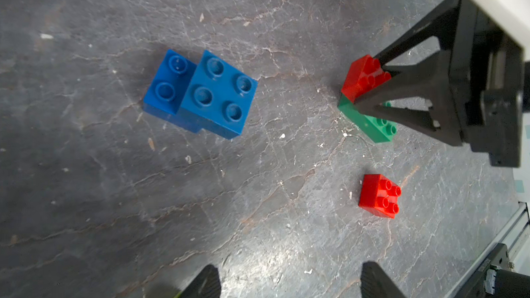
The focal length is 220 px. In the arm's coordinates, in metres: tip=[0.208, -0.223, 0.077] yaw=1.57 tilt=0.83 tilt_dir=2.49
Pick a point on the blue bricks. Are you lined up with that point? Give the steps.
Blue bricks: pixel (201, 92)
Where the gripper would land, going straight down: (233, 246)
Gap right in the picture ≈ -0.034 m
Gap up in the picture ≈ 0.079 m
Picture right, in the arm's axes = (cos(yaw), sin(yaw)) = (cos(1.57), sin(1.57)) = (0.001, 1.000)
Picture up, in the arm's axes = (-sin(yaw), cos(yaw)) = (-1.000, 0.001)
Move = gap right * picture right + gap up * picture up = -0.034 * (0.001, 1.000) + 0.079 * (-1.000, 0.001) = (-0.079, -0.034) m
Goal = tip + move = (0.208, -0.223) + (-0.079, -0.034) = (0.129, -0.257) m
Distance to move = sqrt((-0.079)^2 + (-0.034)^2) = 0.086 m
Lined up (within 0.02 m)? 0.086 >= 0.02, so no
